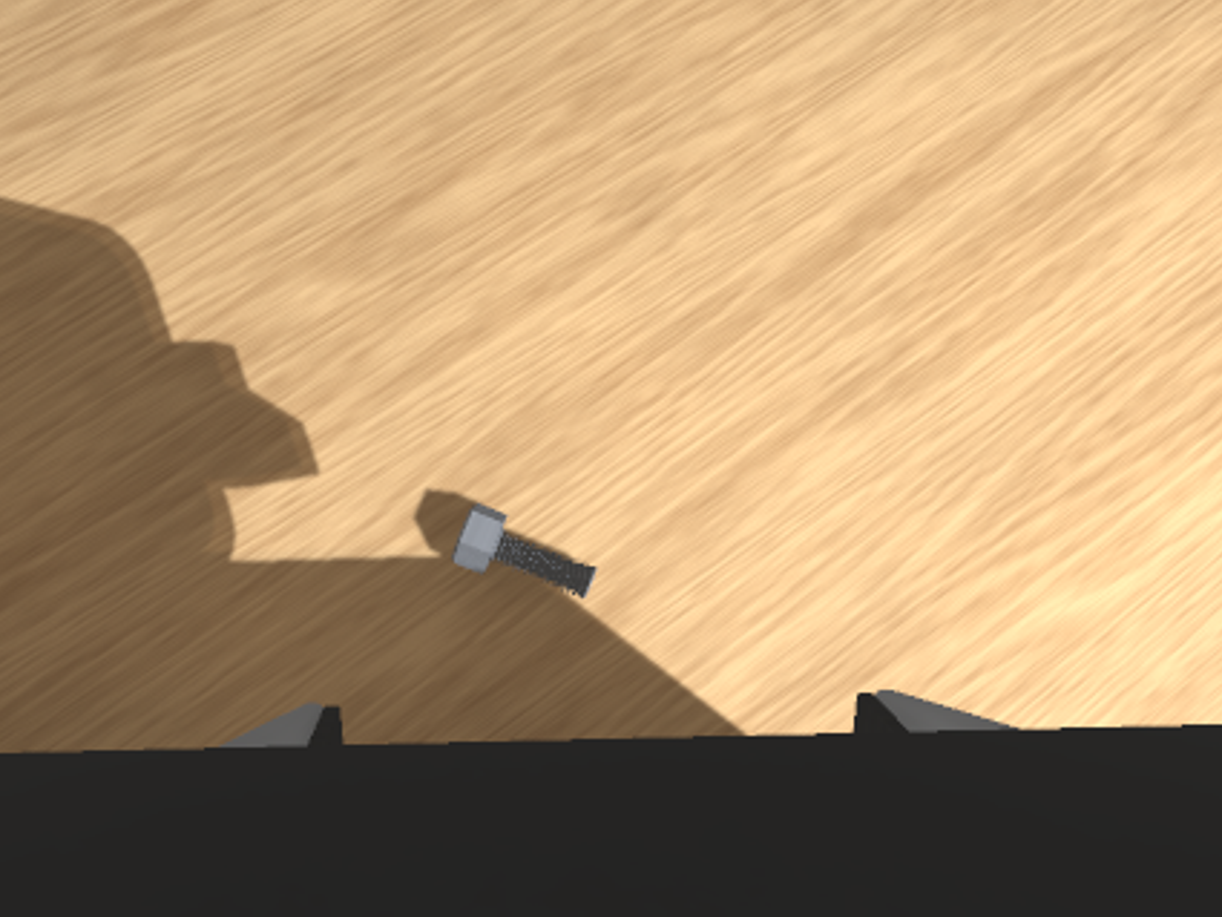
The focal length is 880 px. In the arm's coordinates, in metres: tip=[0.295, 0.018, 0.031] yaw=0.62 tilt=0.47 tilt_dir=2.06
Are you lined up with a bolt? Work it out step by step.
Bolt: pixel (498, 547)
Going straight down, the gripper lands at: (528, 729)
Error right in the image ≈ -0.006 m
Error up in the image ≈ 0.038 m
Image right, in the arm's axes = (cos(yaw), sin(yaw)) = (cos(0.62), sin(0.62)) = (0.814, 0.581)
Image up, in the arm's axes = (-sin(yaw), cos(yaw)) = (-0.581, 0.814)
Move = error right × image right + error up × image up = -0.006 × (0.814, 0.581) + 0.038 × (-0.581, 0.814) = (-0.027, 0.027) m
Target = tip + move = (0.295, 0.018) + (-0.027, 0.027) = (0.268, 0.045) m
Distance to move = √((-0.027)² + 0.027²) = 0.038 m
Lined up (within 0.02 m)? 0.038 ≥ 0.02, so no
